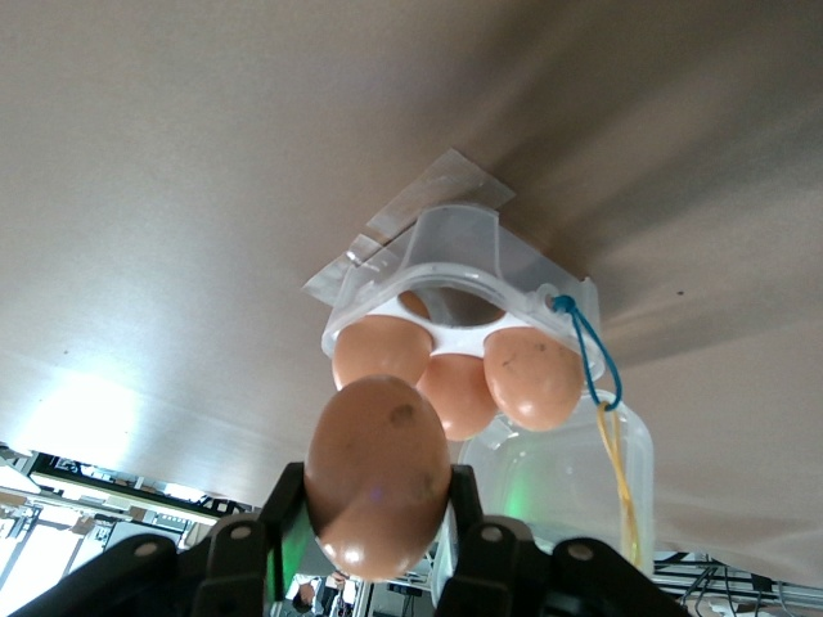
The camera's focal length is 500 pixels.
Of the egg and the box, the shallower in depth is the egg.
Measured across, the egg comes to 1.6 in.
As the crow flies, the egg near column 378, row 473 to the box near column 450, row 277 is 2.8 in.
